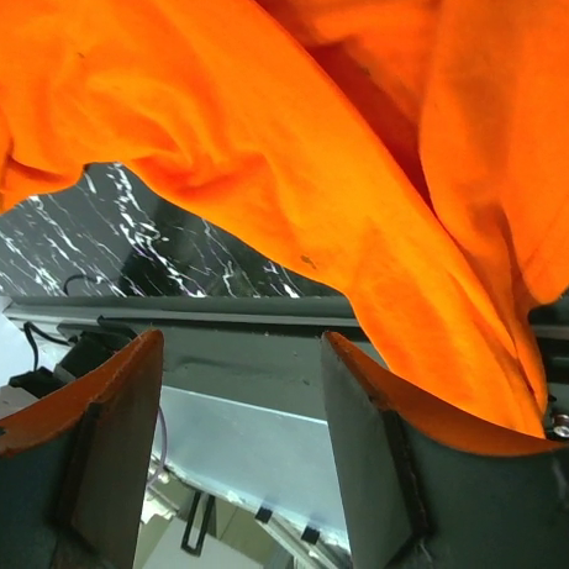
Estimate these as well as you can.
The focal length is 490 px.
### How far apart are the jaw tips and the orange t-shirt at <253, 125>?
Roughly 5.2 inches.

